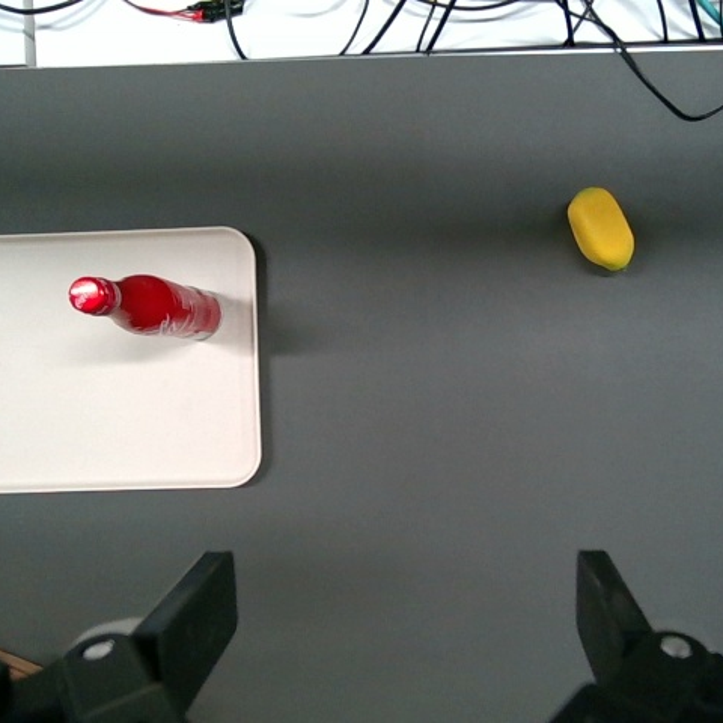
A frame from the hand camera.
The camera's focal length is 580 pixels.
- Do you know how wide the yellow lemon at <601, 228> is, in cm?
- Roughly 5.1 cm
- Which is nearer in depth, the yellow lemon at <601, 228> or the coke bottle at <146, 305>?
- The coke bottle
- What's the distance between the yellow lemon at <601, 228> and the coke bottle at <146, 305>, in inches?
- Roughly 16.1 in
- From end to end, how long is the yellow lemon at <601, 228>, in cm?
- Roughly 8.6 cm
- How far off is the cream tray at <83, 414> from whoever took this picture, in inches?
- Roughly 23.6 in
